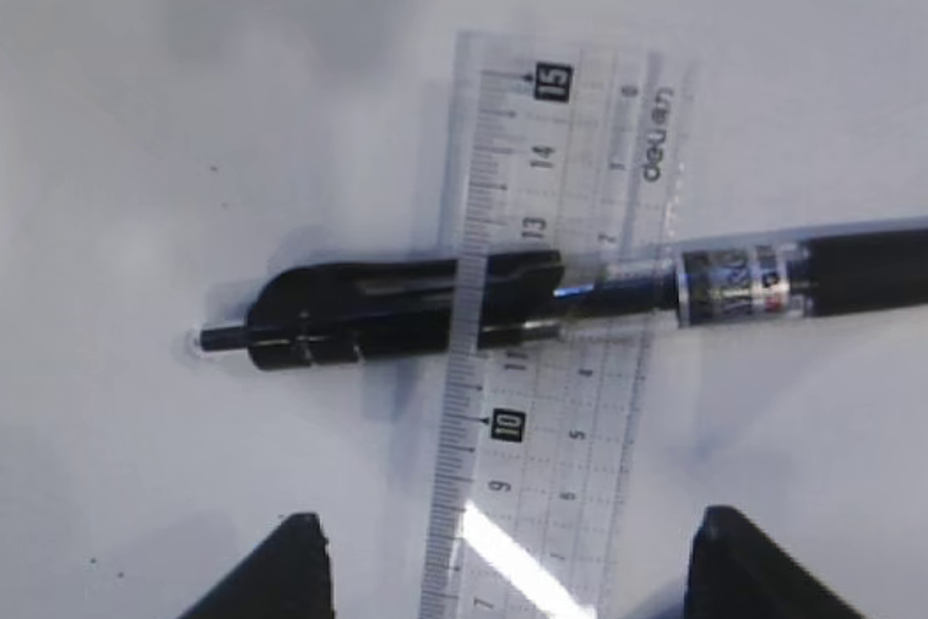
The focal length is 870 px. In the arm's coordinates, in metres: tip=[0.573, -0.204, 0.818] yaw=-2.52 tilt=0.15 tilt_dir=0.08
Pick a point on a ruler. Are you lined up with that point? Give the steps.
Ruler: pixel (536, 423)
Going straight down, the gripper lands at: (511, 489)
Offset right in the picture ≈ 0.004 m
Offset up in the picture ≈ 0.011 m
Picture right, in the arm's axes = (cos(yaw), sin(yaw)) = (cos(-2.52), sin(-2.52)) = (-0.813, -0.582)
Picture up, in the arm's axes = (-sin(yaw), cos(yaw)) = (0.582, -0.813)
Move = offset right × picture right + offset up × picture up = 0.004 × (-0.813, -0.582) + 0.011 × (0.582, -0.813) = (0.003, -0.011) m
Goal = tip + move = (0.573, -0.204) + (0.003, -0.011) = (0.576, -0.215) m
Length of the move = √(0.003² + (-0.011)²) = 0.011 m
Lined up (within 0.02 m)? 0.011 < 0.02, so yes
